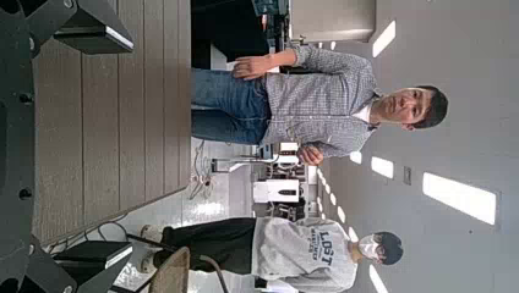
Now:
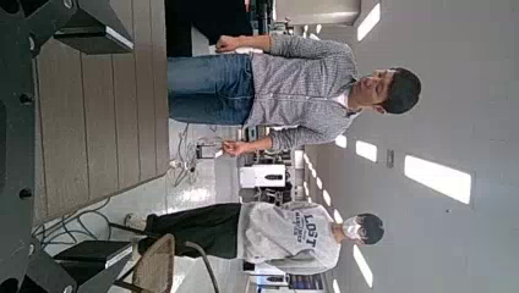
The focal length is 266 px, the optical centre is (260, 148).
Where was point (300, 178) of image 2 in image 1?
[313, 194]
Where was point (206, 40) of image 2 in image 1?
[224, 57]
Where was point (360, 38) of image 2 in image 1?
[375, 54]
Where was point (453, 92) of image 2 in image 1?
[473, 108]
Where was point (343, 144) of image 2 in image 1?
[358, 160]
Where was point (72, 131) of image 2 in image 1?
[108, 145]
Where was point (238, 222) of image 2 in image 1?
[252, 237]
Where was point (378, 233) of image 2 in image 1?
[397, 253]
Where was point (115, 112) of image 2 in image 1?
[145, 127]
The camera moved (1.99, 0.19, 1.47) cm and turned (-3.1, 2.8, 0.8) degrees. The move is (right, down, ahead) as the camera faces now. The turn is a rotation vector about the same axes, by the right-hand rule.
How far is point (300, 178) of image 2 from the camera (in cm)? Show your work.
In image 1: (313, 194)
Lens distortion: small
With the camera's turn undone = (313, 194) rotated by (3.1, -2.8, -0.8) degrees = (300, 178)
Disparity in x = 300 − 300 = 0 px, too small to triangulate
Estimated depth ≈ 627.9 cm
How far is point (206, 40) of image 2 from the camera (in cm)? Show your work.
In image 1: (224, 57)
Lens distortion: small
With the camera's turn undone = (224, 57) rotated by (3.1, -2.8, -0.8) degrees = (208, 40)
Disparity in x = 208 − 206 = 2 px, too small to triangulate
Estimated depth ≈ 265.0 cm
